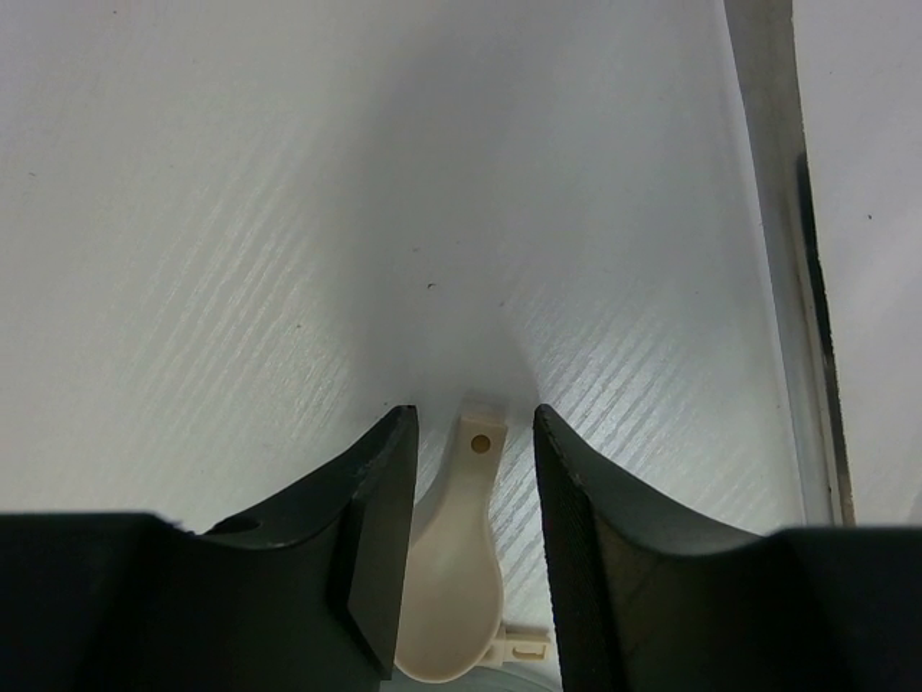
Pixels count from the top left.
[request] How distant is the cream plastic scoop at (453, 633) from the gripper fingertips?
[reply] I'd put it at 6.8 cm.
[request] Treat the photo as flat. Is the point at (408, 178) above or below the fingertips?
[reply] The point at (408, 178) appears above the fingertips in the photo.
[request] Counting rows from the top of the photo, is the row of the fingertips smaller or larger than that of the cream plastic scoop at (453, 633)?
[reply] The row number is smaller for the fingertips.
